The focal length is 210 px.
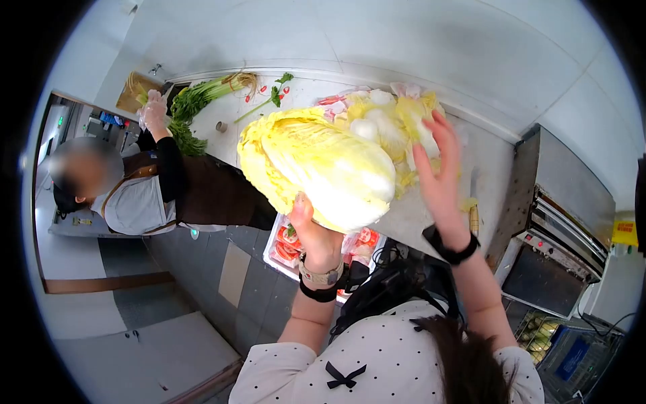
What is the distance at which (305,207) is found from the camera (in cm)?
17.2

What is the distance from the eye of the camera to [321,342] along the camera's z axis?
29.1cm

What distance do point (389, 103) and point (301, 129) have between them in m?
0.49

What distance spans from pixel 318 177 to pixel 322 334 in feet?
0.95

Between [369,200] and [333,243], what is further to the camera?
[333,243]

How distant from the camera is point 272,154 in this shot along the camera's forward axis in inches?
6.15

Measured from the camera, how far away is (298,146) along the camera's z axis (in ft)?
0.50

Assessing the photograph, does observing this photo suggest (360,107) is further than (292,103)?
No

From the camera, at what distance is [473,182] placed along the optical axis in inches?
19.83

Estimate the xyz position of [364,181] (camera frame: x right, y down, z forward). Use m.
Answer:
(0.022, -0.021, 0.172)

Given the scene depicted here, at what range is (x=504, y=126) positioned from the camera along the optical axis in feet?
1.39

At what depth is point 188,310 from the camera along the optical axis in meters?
1.89

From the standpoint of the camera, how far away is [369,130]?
496 mm

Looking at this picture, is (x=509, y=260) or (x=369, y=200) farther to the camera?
(x=509, y=260)

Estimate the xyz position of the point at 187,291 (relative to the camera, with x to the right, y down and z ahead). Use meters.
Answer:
(-1.923, 1.080, 1.946)

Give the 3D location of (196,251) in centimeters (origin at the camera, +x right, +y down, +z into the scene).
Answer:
(-162.1, 50.6, 191.5)

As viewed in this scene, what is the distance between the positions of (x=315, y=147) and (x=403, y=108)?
1.488ft

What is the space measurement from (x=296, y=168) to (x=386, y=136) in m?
0.41

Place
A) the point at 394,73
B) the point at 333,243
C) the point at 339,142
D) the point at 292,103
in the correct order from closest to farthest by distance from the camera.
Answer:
1. the point at 339,142
2. the point at 333,243
3. the point at 394,73
4. the point at 292,103

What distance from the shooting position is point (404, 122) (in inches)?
19.81

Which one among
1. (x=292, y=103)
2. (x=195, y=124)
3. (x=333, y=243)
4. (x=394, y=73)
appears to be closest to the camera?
(x=333, y=243)

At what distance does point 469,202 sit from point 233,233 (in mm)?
1864

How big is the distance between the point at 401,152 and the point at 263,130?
440mm
